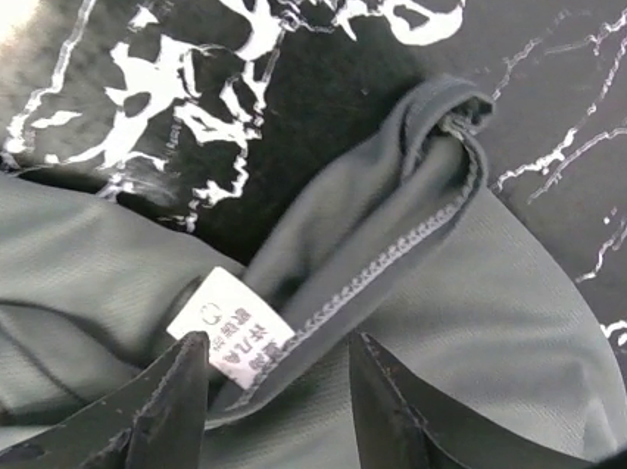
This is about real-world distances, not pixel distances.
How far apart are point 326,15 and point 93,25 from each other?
0.206ft

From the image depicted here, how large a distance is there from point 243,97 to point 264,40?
16mm

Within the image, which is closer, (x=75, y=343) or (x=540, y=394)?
(x=75, y=343)

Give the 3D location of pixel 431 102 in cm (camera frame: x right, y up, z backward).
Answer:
(3.2, 3.5, -15.9)

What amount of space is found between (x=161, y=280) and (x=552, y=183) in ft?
0.406

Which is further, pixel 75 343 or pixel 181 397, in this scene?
pixel 75 343

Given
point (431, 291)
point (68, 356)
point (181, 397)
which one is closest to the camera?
point (181, 397)

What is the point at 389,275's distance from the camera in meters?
0.155

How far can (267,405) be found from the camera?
0.520ft

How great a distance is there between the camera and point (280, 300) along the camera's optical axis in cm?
16.2

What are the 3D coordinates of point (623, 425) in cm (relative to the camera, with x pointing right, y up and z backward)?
(10.7, -6.6, -19.9)

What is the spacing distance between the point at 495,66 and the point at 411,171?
42 millimetres

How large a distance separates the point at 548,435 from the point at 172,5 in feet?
0.547

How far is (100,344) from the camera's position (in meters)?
0.161

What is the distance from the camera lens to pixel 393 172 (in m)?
0.164

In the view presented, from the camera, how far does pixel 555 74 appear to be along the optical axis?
176 mm

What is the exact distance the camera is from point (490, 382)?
0.176 metres

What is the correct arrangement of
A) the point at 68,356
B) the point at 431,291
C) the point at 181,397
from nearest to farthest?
the point at 181,397, the point at 68,356, the point at 431,291

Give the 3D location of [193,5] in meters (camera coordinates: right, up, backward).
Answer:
(-0.032, 0.062, -0.157)

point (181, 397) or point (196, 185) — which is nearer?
point (181, 397)

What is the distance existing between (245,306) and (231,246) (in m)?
0.026

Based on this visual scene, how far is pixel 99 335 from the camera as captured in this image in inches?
6.33

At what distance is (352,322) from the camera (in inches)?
6.10
